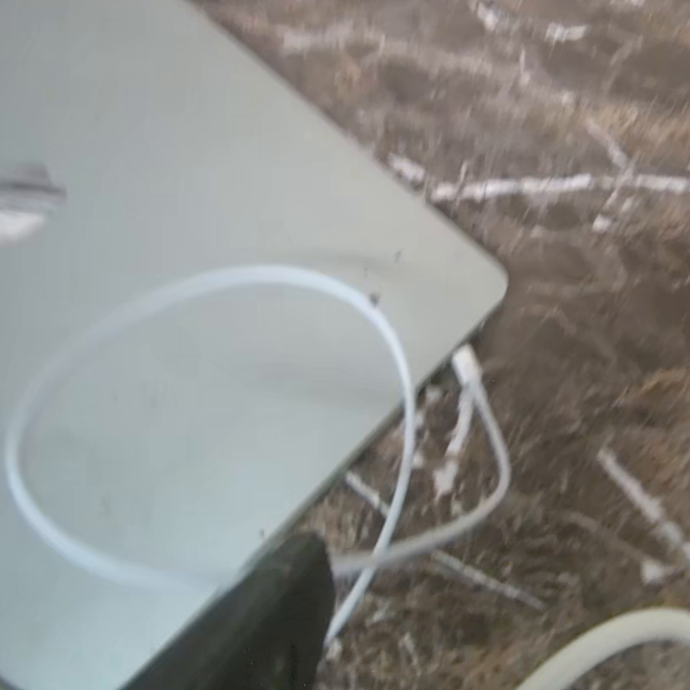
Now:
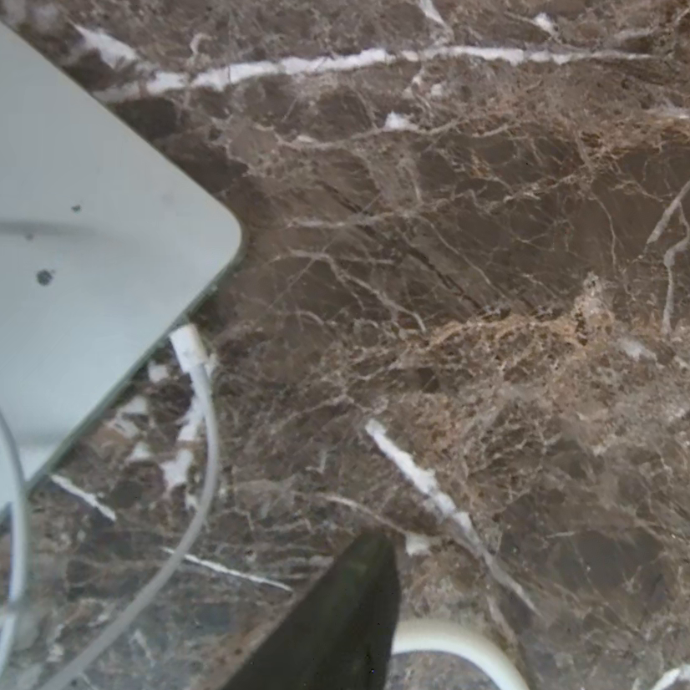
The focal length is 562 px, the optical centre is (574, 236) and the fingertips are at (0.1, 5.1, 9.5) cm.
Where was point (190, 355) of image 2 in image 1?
[468, 369]
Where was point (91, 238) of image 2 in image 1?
[406, 275]
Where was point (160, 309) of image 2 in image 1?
[453, 330]
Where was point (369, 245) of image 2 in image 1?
[589, 307]
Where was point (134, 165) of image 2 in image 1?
[433, 232]
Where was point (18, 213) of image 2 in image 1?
[361, 251]
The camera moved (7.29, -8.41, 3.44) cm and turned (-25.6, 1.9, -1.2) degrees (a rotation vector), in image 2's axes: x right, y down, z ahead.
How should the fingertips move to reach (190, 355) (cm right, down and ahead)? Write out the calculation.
Match in image 1: (468, 369)
Lens distortion: small
Corrected for the turn = (468, 369) rotated by (25.6, -1.9, 1.2) degrees = (449, 111)
Shift in x = 449 - 190 = 259 px
Pixels from centre = 449 - 574 = -125 px
Depth = (focal length · move right - pixels from centre · move ahead) / shift = (562 · 7.29 - (-125) · 3.44) / 259 = (4096.98 - (-430)) / 259 = 4526.98 / 259 = 17.5 cm
Right of the camera ≈ -12.0 cm
Down from the camera ≈ 3.5 cm
From the fingertips = (right, down, depth) - fingertips = (-12.0, 3.5, 17.5) - (0.1, 5.1, 9.5) = (-12.1, -1.6, 8.0) cm
If I closed now, would that point be between the fingertips? no
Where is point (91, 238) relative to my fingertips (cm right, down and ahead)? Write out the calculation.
Match in image 1: (406, 275)
Lens distortion: small
Corrected for the turn = (406, 275) rotated by (25.6, -1.9, 1.2) degrees = (374, 8)
Shift in x = 374 - 91 = 283 px
Pixels from centre = 374 - 574 = -200 px
Depth = (focal length · move right - pixels from centre · move ahead) / shift = (562 · 7.29 - (-200) · 3.44) / 283 = (4096.98 - (-688)) / 283 = 4784.98 / 283 = 16.9 cm
Right of the camera = (x - centre x) · depth / focal length = (91 - 574) · 16.9 / 562 = -14.5 cm
Down from the camera = (y - centre y) · depth / focal length = (238 - 236) · 16.9 / 562 = 0.1 cm
From the fingertips = (right, down, depth) - fingertips = (-14.5, 0.1, 16.9) - (0.1, 5.1, 9.5) = (-14.6, -5.0, 7.4) cm
If I closed now, would that point be between the fingertips? no
